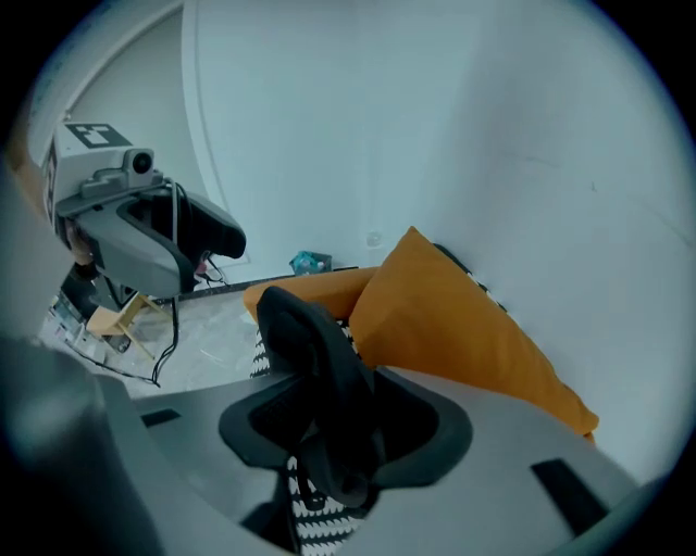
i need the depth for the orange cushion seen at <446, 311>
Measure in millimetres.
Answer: The orange cushion seen at <446, 311> sits about 241 mm away.
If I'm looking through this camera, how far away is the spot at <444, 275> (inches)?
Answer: About 10.9 in.
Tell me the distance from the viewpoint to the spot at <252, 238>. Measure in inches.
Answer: Depth: 38.9 in.
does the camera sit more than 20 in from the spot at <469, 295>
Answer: no
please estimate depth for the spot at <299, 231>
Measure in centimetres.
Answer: Close to 100.7 cm.
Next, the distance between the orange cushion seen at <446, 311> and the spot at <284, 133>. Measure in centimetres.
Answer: Approximately 102.4 cm.
